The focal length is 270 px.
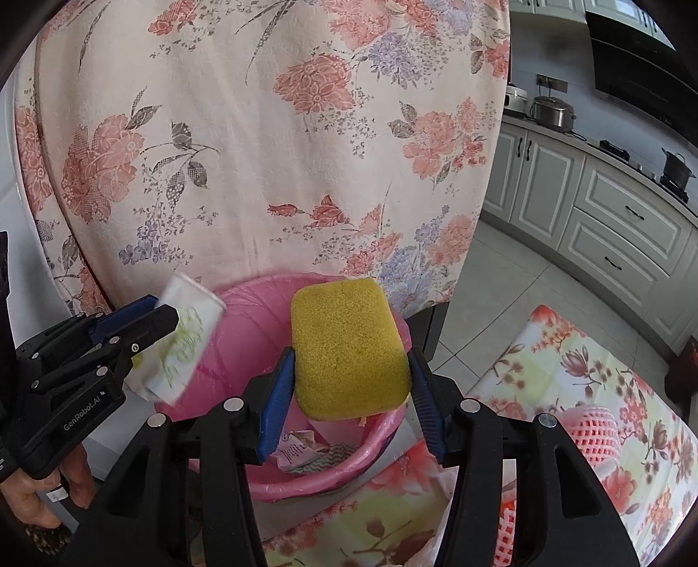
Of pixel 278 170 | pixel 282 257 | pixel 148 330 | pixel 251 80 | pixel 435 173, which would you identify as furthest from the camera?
pixel 435 173

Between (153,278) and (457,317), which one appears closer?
(153,278)

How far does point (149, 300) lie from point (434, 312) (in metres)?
0.65

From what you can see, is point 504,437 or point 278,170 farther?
point 278,170

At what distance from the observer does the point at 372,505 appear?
0.18 metres

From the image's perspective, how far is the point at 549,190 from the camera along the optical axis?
1.15 meters

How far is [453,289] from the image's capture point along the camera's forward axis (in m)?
0.61

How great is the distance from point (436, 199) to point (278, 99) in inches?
11.90

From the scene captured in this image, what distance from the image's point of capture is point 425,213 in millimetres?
427

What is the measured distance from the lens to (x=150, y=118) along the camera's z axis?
0.15 metres

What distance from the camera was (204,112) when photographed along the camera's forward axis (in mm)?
188

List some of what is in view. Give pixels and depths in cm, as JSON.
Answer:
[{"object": "yellow sponge", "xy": [349, 349], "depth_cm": 11.1}, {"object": "pink-lined trash bin", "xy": [244, 292], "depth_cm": 30.2}, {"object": "flattened white paper cup", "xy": [183, 340], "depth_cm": 15.3}]

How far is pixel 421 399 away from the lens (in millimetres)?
90

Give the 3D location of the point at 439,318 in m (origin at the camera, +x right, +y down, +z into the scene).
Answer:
(0.256, 0.086, 0.742)

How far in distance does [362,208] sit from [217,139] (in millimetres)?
195

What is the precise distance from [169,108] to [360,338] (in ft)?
0.85

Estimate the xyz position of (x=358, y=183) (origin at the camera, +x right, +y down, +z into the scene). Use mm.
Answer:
(9, -126, 307)

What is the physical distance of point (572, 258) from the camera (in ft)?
3.86
